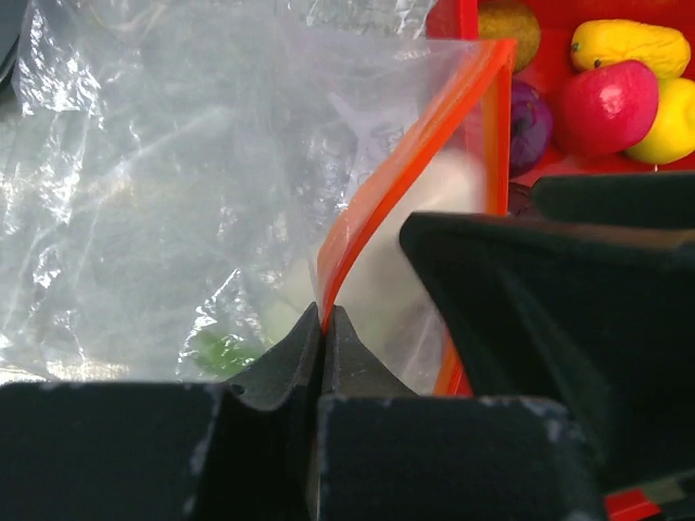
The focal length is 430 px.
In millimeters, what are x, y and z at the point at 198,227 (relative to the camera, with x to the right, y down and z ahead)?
(-104, -25, 299)

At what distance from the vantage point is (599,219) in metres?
0.156

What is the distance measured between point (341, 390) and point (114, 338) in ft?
0.862

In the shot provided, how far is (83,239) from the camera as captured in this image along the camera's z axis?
27.7cm

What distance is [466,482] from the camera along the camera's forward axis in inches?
1.15

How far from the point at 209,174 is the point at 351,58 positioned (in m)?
0.138

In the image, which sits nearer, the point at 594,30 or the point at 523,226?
the point at 523,226

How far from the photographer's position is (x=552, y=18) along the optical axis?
0.359 meters

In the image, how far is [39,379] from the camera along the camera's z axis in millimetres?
273

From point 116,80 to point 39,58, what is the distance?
0.144 feet

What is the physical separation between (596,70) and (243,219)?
29.3 cm

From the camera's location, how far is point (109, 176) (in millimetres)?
280

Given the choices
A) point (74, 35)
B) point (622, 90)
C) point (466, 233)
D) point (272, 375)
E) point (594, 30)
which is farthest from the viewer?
point (594, 30)

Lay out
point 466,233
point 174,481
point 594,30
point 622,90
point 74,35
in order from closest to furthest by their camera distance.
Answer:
point 174,481 → point 466,233 → point 74,35 → point 622,90 → point 594,30

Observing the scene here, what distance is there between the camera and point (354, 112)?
0.321 metres

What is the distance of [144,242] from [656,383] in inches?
11.37

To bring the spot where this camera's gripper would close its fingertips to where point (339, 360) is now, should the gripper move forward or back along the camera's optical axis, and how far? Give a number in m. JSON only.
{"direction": "back", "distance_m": 0.056}

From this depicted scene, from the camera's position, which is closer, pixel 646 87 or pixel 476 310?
pixel 476 310

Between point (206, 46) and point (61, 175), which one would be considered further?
point (206, 46)

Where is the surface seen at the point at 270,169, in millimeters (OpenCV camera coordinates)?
(-55, -69, 313)

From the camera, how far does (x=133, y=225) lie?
28.6 cm

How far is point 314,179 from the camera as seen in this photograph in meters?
0.323

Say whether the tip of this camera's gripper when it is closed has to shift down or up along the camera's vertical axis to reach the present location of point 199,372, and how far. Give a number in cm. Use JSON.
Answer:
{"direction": "down", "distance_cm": 6.1}

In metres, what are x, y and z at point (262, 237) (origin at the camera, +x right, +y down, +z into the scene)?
(-0.062, -0.019, 0.313)

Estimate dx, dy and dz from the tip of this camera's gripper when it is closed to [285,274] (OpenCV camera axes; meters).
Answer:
(-0.040, -0.010, 0.170)

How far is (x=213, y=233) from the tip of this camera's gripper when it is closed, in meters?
0.181

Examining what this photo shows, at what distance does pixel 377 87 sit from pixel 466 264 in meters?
0.248
